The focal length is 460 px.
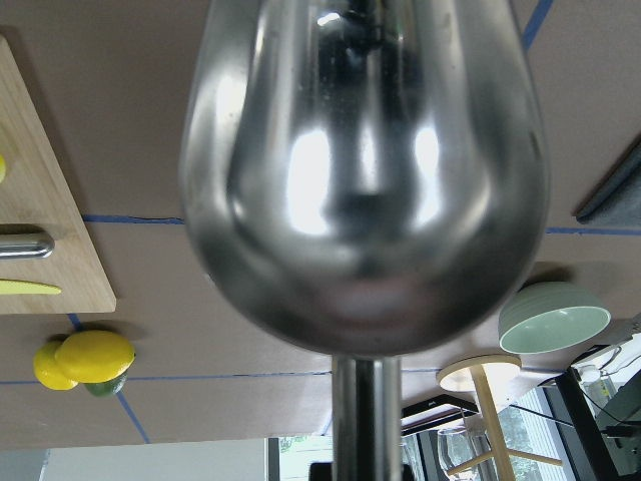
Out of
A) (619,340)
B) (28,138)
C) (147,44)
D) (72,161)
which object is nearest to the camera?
(147,44)

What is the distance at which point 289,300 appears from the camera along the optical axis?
0.320ft

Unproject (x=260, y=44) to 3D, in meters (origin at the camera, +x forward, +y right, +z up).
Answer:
(0.097, -0.013, 0.041)

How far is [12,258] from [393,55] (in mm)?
417

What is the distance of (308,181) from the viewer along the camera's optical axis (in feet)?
0.30

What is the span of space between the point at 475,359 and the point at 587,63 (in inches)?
22.16

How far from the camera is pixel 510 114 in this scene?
0.328ft

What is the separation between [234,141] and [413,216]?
1.56 inches

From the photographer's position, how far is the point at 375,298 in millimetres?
96

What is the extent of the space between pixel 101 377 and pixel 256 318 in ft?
1.81

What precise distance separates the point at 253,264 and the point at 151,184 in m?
0.33

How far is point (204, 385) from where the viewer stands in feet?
2.59

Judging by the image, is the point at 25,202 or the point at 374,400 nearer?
the point at 374,400

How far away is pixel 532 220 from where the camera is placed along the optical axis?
0.10 m

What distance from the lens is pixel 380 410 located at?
0.10m

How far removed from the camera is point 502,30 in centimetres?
10.9

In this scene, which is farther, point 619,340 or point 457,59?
point 619,340

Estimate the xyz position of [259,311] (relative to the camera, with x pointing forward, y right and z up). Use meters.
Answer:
(0.102, -0.014, -0.016)

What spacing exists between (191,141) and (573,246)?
536 mm

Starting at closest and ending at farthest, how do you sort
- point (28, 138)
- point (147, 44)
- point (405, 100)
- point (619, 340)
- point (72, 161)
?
point (405, 100) < point (147, 44) < point (28, 138) < point (72, 161) < point (619, 340)

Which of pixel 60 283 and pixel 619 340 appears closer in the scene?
pixel 60 283

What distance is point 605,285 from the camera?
61.7cm

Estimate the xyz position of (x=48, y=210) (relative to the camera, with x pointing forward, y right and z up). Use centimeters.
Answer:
(39.0, -23.0, 2.4)
